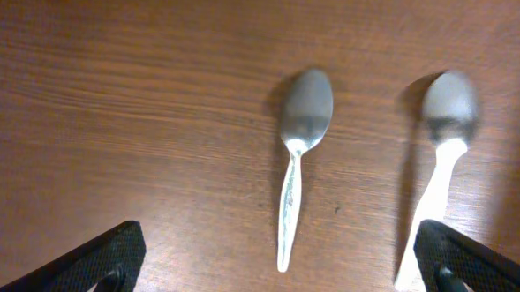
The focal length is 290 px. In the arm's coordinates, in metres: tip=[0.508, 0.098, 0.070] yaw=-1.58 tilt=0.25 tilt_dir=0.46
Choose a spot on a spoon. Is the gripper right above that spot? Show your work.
Spoon: pixel (309, 103)
Spot straight below the gripper: (293, 167)
Error right in the picture ≈ 0.008 m
Error up in the picture ≈ 0.035 m
Picture right, in the arm's axes = (cos(yaw), sin(yaw)) = (cos(-1.58), sin(-1.58)) = (-0.009, -1.000)
Picture up, in the arm's axes = (-sin(yaw), cos(yaw)) = (1.000, -0.009)
Move = error right × picture right + error up × picture up = 0.008 × (-0.009, -1.000) + 0.035 × (1.000, -0.009) = (0.035, -0.008) m
New position = tip + move = (0.508, 0.098) + (0.035, -0.008) = (0.543, 0.090) m
Distance to move = √(0.035² + (-0.008)²) = 0.036 m
Lined up (within 0.02 m)? 0.036 ≥ 0.02, so no
